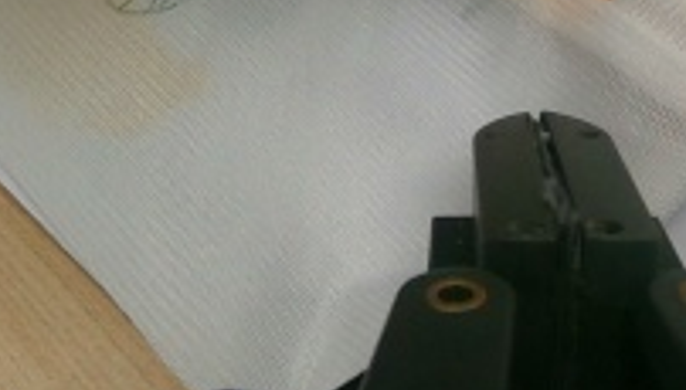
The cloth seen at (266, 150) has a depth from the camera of 5 in.
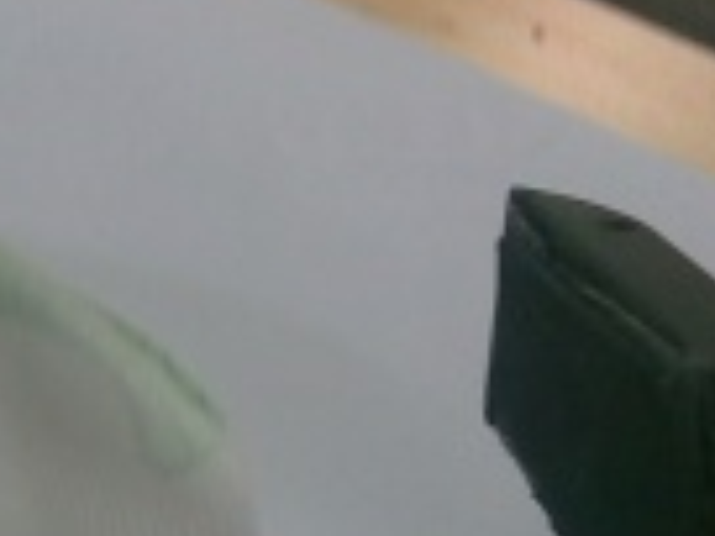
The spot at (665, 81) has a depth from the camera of 12 in.
